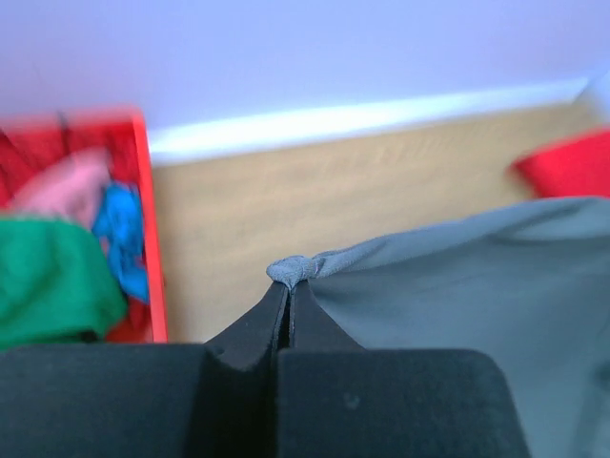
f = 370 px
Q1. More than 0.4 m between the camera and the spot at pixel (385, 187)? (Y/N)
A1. Y

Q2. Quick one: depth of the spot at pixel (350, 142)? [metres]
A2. From where the picture was taken, the spot at pixel (350, 142) is about 0.631 m away.

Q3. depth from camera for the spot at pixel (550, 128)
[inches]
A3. The camera is separated from the spot at pixel (550, 128) by 28.4 in.

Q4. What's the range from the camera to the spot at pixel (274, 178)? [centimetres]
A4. Seen from the camera, the spot at pixel (274, 178) lies at a depth of 57.4 cm.

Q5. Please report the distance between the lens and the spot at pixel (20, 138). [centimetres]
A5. The spot at pixel (20, 138) has a depth from the camera of 38.7 cm.

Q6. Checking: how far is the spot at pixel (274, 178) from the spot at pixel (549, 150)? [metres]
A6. The spot at pixel (274, 178) and the spot at pixel (549, 150) are 0.488 m apart.

